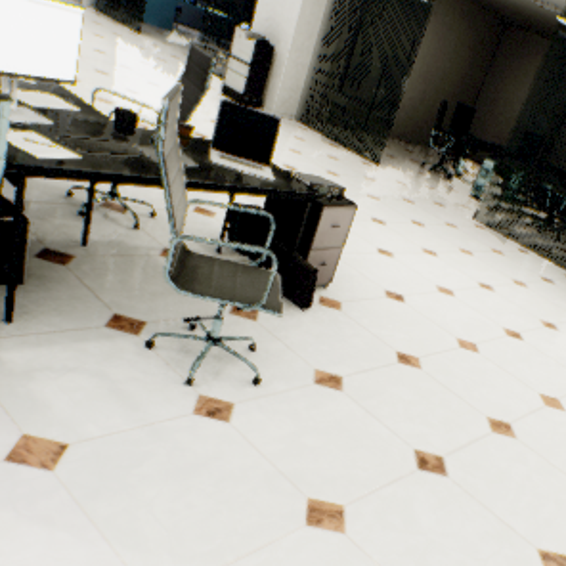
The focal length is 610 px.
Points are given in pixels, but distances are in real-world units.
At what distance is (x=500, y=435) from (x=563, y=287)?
4.13 m

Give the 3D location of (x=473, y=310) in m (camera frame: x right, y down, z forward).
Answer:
(1.64, 0.25, 5.07)

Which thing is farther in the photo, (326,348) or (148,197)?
(148,197)

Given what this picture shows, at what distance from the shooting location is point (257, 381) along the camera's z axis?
121 inches

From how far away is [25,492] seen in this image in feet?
6.97

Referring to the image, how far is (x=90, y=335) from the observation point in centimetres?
311

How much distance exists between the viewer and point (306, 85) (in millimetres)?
11014

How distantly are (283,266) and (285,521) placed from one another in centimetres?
210

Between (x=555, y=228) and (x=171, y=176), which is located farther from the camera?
(x=555, y=228)

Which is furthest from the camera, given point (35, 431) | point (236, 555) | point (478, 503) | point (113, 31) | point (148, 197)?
point (113, 31)

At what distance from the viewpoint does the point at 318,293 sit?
4.40m

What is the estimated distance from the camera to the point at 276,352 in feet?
11.3

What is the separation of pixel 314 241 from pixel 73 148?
1576 millimetres

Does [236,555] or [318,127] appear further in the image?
[318,127]

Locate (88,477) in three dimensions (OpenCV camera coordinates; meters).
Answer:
(-0.66, 0.70, 2.25)

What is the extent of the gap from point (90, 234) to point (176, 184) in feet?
5.12

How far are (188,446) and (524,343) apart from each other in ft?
10.6

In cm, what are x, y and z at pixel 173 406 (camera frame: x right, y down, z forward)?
(-46, 56, 275)

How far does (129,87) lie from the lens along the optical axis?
889 centimetres

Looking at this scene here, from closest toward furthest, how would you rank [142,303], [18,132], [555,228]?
1. [18,132]
2. [142,303]
3. [555,228]

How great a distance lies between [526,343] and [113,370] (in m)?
3.30

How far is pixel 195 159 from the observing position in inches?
142

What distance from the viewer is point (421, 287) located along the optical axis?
5.20 m
